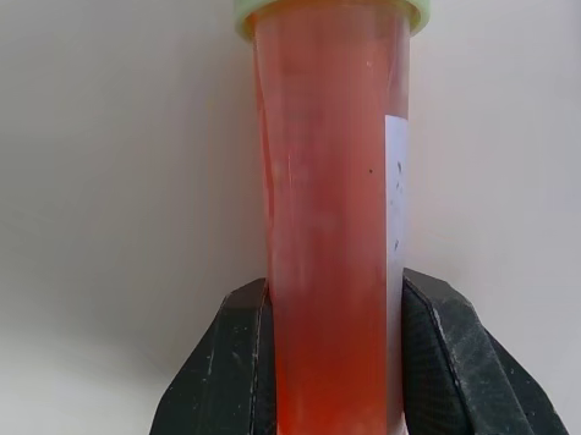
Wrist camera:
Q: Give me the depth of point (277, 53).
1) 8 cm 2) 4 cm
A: 1
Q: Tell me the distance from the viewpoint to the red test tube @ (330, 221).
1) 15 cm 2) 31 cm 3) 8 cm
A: 3
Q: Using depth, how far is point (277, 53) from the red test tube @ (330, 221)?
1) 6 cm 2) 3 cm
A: 2
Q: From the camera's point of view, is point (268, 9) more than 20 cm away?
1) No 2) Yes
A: 1
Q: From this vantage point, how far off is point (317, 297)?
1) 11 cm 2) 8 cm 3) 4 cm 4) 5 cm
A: 2
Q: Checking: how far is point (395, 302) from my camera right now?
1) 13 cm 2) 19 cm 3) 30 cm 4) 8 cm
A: 4
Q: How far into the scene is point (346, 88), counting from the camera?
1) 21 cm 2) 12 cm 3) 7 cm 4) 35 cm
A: 3
